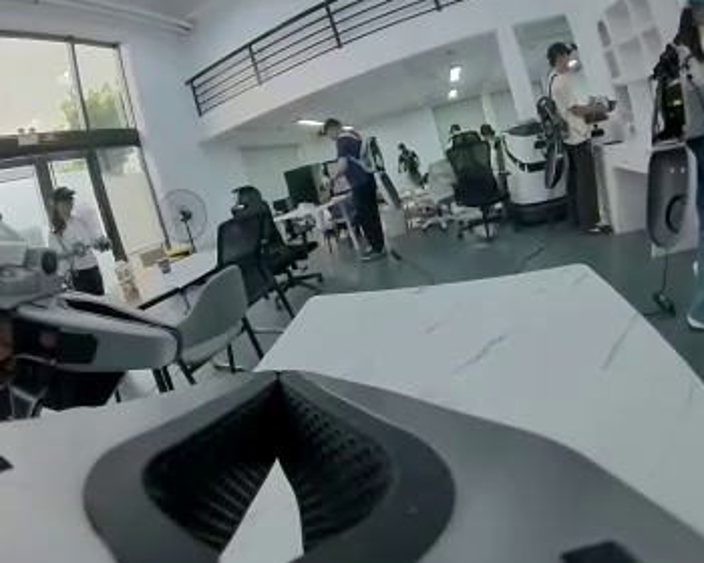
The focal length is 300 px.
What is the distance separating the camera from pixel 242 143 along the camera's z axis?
5.95 m

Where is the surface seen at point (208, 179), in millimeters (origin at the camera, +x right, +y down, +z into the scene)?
(-2783, -1959, 5247)

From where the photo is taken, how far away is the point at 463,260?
9.375 feet

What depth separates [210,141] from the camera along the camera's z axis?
525.5 centimetres

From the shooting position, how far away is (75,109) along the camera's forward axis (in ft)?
9.39

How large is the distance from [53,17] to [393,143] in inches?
289.93

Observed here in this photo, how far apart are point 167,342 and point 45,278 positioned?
0.366ft

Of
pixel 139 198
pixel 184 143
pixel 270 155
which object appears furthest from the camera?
pixel 270 155

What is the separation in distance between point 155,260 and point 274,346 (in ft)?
15.43

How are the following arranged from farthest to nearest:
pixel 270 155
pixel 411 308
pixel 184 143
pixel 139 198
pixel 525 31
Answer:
pixel 270 155 → pixel 184 143 → pixel 139 198 → pixel 525 31 → pixel 411 308

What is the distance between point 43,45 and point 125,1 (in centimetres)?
159.2

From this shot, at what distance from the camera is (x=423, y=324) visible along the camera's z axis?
2.075 ft

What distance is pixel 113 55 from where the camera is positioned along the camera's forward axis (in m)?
3.28

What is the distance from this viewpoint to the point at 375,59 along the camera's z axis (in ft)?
11.96

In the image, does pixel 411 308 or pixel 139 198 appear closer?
pixel 411 308

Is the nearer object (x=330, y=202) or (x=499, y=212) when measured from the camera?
(x=330, y=202)

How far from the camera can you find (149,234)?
170.01 inches

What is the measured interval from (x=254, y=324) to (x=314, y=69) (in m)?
3.87

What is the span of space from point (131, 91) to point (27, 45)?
1897 millimetres

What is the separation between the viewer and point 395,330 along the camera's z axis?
2.078 feet

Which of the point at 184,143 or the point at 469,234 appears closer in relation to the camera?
the point at 469,234

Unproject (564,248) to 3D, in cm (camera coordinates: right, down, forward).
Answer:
(185.9, -22.7, 248.9)

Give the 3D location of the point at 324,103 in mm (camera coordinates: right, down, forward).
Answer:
(-390, -3170, 4853)
